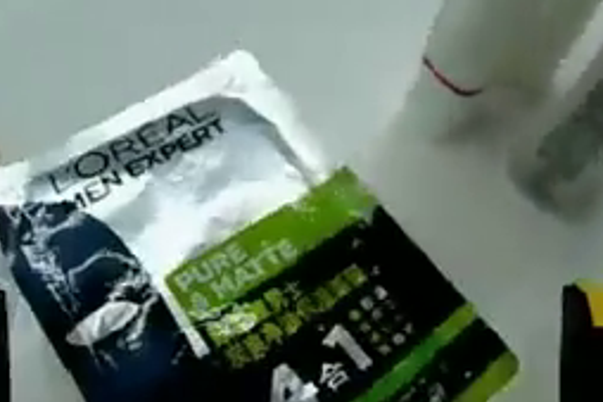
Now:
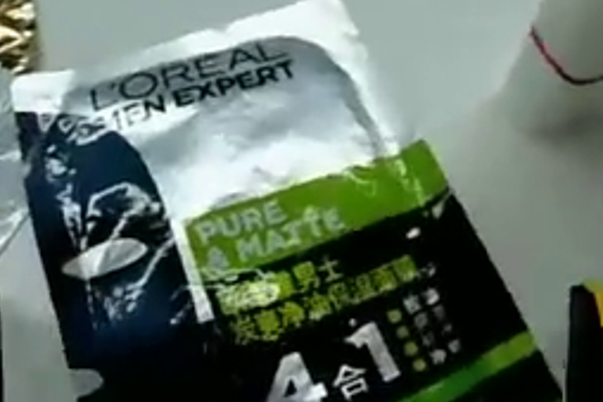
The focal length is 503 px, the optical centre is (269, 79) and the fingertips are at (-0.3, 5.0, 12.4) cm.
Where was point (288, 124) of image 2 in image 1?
[229, 175]
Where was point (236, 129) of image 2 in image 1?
[186, 188]
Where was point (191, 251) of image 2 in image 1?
[176, 300]
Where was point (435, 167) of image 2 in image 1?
[360, 185]
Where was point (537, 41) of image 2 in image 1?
[430, 67]
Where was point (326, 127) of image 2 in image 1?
[262, 170]
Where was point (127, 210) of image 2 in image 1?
[110, 277]
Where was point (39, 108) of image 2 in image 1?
[5, 201]
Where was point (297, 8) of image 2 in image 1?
[216, 68]
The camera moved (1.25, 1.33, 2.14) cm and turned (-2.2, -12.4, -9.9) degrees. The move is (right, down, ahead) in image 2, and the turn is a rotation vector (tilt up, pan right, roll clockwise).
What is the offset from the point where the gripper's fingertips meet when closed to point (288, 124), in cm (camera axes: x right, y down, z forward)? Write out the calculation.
In image 1: (229, 175)
Lens distortion: small
Without the rotation = (229, 175) rotated by (2.2, 12.4, 9.9) degrees = (323, 157)
Disparity in x = 323 − 288 = 35 px
Pixels from centre = 323 − 269 = 54 px
Depth = (focal length × move right − pixels from centre × move ahead) ÷ disparity = (503 × 1.25 − 54 × 2.14) ÷ 35 = (628.75 − 115.56) ÷ 35 = 513.19 ÷ 35 = 14.7 cm
Right of the camera = (x − centre x) × depth ÷ focal length = (288 − 269) × 14.7 ÷ 503 = 0.6 cm
Down from the camera = (y − centre y) × depth ÷ focal length = (124 − 79) × 14.7 ÷ 503 = 1.3 cm
Offset = (right, down, depth) − fingertips = (0.6, 1.3, 14.7) − (-0.3, 5.0, 12.4) = (0.9, -3.7, 2.3) cm
Between the fingers? no
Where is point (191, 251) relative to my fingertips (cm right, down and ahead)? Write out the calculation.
In image 1: (176, 300)
Lens distortion: too large to triangulate
Depth by eye ≈ 12.7 cm
Right of the camera ≈ -2.1 cm
Down from the camera ≈ 4.6 cm
Offset = (right, down, depth) − fingertips = (-2.1, 4.6, 12.7) − (-0.3, 5.0, 12.4) = (-1.8, -0.4, 0.3) cm
Between the fingers? yes
